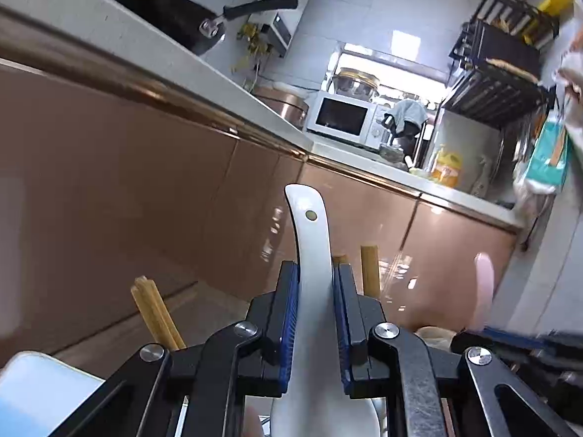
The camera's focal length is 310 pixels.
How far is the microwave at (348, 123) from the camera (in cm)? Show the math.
Real size ≈ 25.0 cm
Edges: (344, 141), (355, 98)
Size in pixels = √((355 − 344)² + (141 − 98)²) = 44 px
Distance from the camera = focal length × real size ÷ size in pixels = 310 × 25.0 ÷ 44 = 176.1 cm
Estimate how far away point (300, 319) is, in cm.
10.5
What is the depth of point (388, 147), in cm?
155.2
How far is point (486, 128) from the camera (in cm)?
151.0
